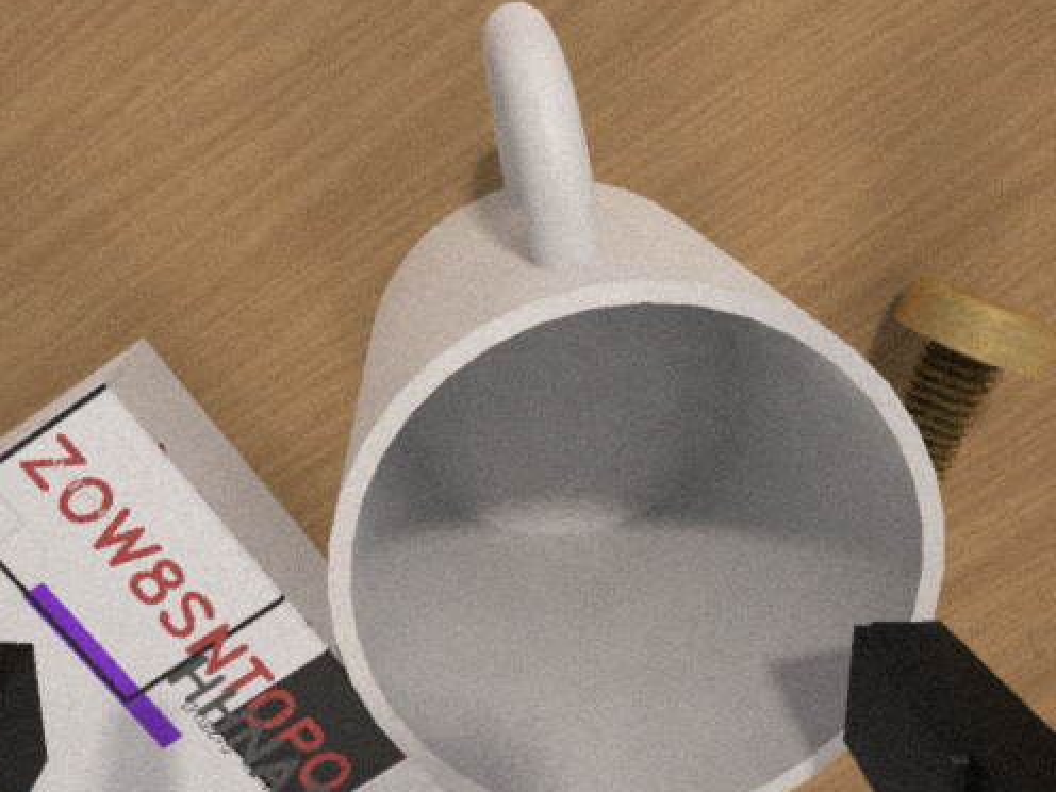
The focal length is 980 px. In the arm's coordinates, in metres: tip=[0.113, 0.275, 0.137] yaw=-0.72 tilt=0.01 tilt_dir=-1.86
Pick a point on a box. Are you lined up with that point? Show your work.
Box: pixel (165, 656)
Going straight down, the gripper lands at: (441, 420)
Error right in the picture ≈ -0.059 m
Error up in the picture ≈ -0.041 m
Picture right, in the arm's axes = (cos(yaw), sin(yaw)) = (cos(-0.72), sin(-0.72)) = (0.752, -0.659)
Picture up, in the arm's axes = (-sin(yaw), cos(yaw)) = (0.659, 0.752)
Move = error right × picture right + error up × picture up = -0.059 × (0.752, -0.659) + (-0.041) × (0.659, 0.752) = (-0.071, 0.008) m
Target = tip + move = (0.113, 0.275) + (-0.071, 0.008) = (0.042, 0.283) m
Distance to move = √((-0.071)² + 0.008²) = 0.071 m
Lined up (within 0.02 m)? 0.071 ≥ 0.02, so no
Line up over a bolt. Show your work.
Bolt: pixel (963, 367)
Going straight down, the gripper lands at: (441, 420)
Error right in the picture ≈ 0.108 m
Error up in the picture ≈ 0.016 m
Picture right, in the arm's axes = (cos(yaw), sin(yaw)) = (cos(-0.72), sin(-0.72)) = (0.752, -0.659)
Picture up, in the arm's axes = (-sin(yaw), cos(yaw)) = (0.659, 0.752)
Move = error right × picture right + error up × picture up = 0.108 × (0.752, -0.659) + 0.016 × (0.659, 0.752) = (0.092, -0.059) m
Target = tip + move = (0.113, 0.275) + (0.092, -0.059) = (0.205, 0.216) m
Distance to move = √(0.092² + (-0.059)²) = 0.109 m
Lined up to begin with (within 0.02 m)? 0.109 ≥ 0.02, so no
